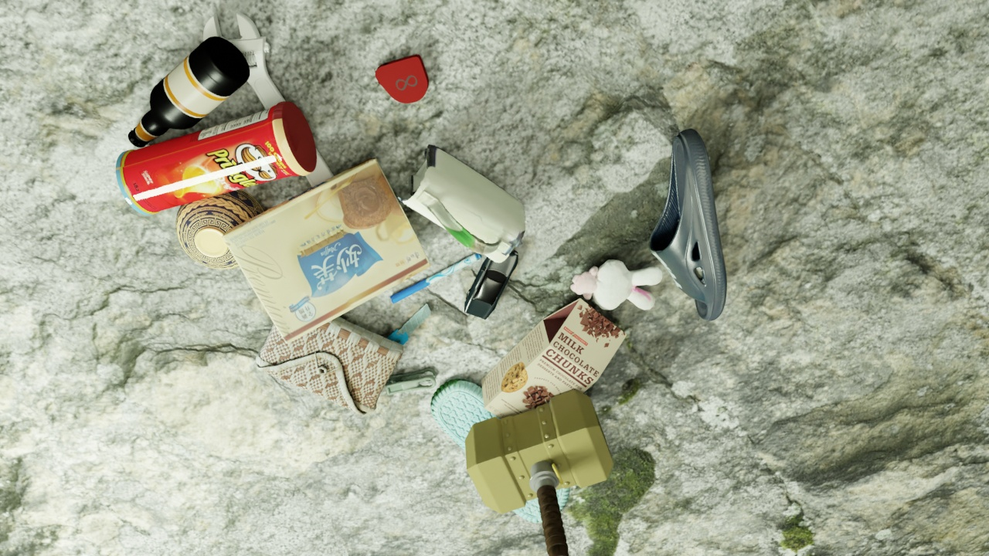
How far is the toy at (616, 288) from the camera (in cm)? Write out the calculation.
Opposite edges: (570, 285), (655, 301)
Physical size: about 12.0 cm
Apparent size = sqrt((655 - 570)^2 + (301 - 285)^2) = 86 px
Focal length: about 710 px
Distance = focal length * physical size / apparent size = 710 * 12.0 / 86 = 99.1 cm
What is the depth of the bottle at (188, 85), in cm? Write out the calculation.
Opposite edges: (134, 145), (238, 48)
Physical size: about 16.6 cm
Apparent size = sqrt((238 - 134)^2 + (145 - 48)^2) = 142 px
Distance = focal length * physical size / apparent size = 710 * 16.6 / 142 = 83.0 cm
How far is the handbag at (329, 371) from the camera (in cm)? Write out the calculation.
Opposite edges: (270, 331), (386, 383)
Physical size: about 17.9 cm
Apparent size = sqrt((386 - 270)^2 + (383 - 331)^2) = 127 px
Distance = focal length * physical size / apparent size = 710 * 17.9 / 127 = 100.1 cm
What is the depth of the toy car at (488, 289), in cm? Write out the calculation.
Opposite edges: (514, 251), (480, 318)
Physical size: about 10.4 cm
Apparent size = sqrt((514 - 480)^2 + (318 - 251)^2) = 75 px
Distance = focal length * physical size / apparent size = 710 * 10.4 / 75 = 98.5 cm
